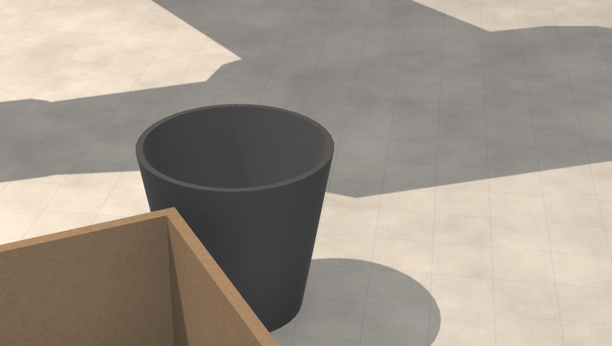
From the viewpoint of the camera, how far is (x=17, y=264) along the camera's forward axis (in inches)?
15.87

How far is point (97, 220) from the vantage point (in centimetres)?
56.7

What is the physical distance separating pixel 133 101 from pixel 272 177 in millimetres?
231

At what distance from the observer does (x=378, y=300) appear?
50.3 centimetres

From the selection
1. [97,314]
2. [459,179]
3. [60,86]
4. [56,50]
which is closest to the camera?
[97,314]

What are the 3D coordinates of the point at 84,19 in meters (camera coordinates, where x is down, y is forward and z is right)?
(-0.126, 0.854, -0.183)

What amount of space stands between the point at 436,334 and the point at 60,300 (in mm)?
173

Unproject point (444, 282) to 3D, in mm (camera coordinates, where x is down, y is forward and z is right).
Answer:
(55, 518, 69)

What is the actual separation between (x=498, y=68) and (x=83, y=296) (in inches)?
17.27

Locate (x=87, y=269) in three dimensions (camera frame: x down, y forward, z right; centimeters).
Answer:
(3.9, 41.8, -8.8)

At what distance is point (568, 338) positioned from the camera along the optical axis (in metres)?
0.478

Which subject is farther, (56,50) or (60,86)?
(56,50)

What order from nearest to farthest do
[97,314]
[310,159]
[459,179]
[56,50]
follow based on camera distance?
[97,314], [310,159], [459,179], [56,50]

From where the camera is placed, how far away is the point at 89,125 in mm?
675

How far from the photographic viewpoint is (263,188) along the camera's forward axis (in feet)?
1.401

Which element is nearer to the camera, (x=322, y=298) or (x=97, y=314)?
(x=97, y=314)

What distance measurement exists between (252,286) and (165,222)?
55 mm

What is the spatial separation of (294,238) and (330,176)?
167 millimetres

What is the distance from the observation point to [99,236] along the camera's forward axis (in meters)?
0.414

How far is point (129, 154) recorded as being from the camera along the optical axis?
638 mm

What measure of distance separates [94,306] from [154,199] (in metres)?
0.053

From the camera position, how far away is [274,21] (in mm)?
857
